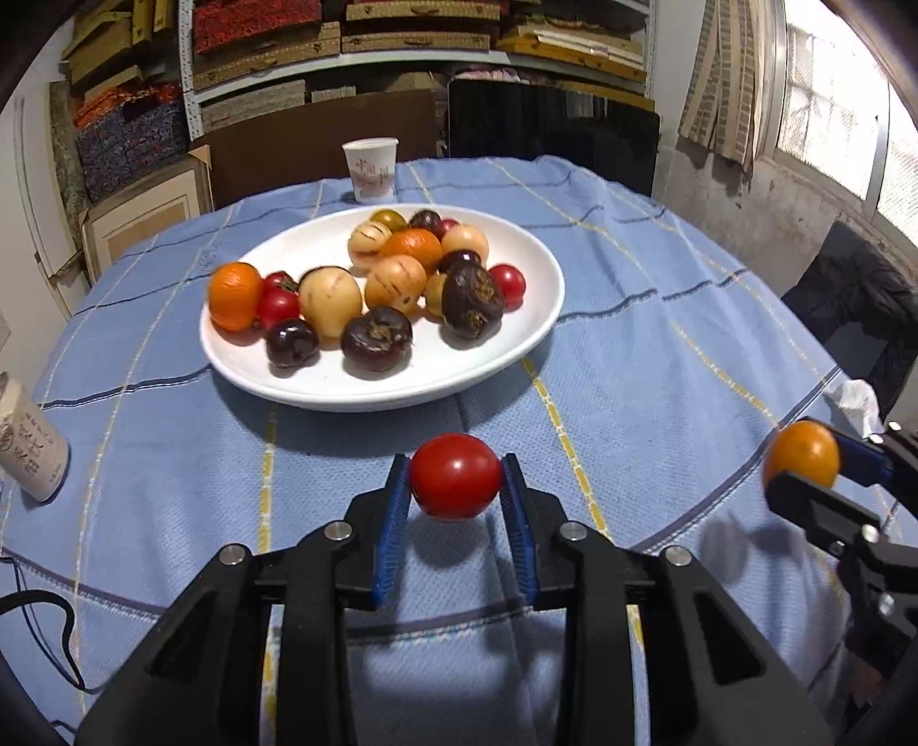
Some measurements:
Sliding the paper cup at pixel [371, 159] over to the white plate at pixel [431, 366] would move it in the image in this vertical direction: down.
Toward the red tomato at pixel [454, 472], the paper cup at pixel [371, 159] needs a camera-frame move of 0.103m right, 0.302m down and 0.265m back.
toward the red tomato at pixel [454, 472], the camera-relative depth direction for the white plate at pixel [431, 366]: closer
